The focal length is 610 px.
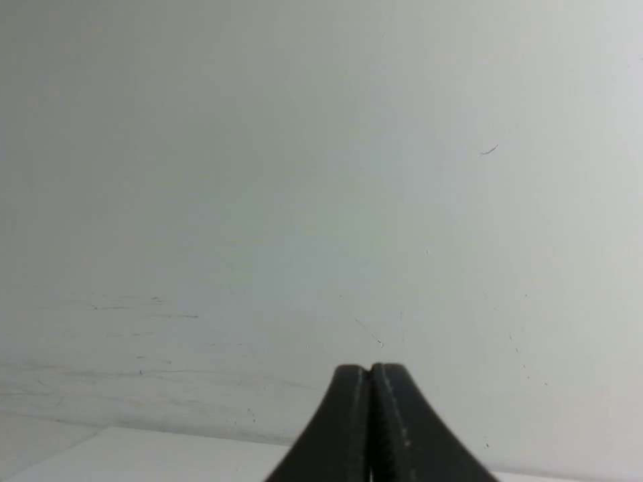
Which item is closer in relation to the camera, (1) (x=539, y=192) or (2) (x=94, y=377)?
(1) (x=539, y=192)

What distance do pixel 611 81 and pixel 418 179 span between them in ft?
0.859

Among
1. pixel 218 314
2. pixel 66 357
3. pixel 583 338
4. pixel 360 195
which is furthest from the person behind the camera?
pixel 66 357

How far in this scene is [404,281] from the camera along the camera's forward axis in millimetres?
850

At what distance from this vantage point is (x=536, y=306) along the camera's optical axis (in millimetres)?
785

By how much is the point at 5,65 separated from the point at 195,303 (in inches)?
19.40

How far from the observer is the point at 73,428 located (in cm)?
102.1

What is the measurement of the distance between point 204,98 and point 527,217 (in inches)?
19.23

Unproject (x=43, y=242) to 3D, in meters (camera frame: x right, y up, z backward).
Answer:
(-0.460, -0.003, -1.036)

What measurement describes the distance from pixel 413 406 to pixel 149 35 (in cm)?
92.3

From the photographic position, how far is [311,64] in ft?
2.783

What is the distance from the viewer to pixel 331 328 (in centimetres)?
89.6

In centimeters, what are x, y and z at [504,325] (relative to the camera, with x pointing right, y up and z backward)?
(24.6, -11.4, -80.5)

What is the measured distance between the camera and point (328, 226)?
34.50 inches

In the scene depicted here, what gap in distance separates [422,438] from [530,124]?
2.433 ft

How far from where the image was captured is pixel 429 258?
0.833 meters

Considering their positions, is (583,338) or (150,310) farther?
(150,310)

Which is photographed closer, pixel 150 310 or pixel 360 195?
pixel 360 195

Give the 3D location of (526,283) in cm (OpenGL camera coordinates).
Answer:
(26.9, -5.6, -78.7)

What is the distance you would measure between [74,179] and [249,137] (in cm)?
31.2

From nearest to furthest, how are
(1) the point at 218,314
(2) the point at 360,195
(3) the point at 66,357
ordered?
(2) the point at 360,195 < (1) the point at 218,314 < (3) the point at 66,357

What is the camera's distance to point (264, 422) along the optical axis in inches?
37.36

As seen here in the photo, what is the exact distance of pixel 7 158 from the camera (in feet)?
3.386
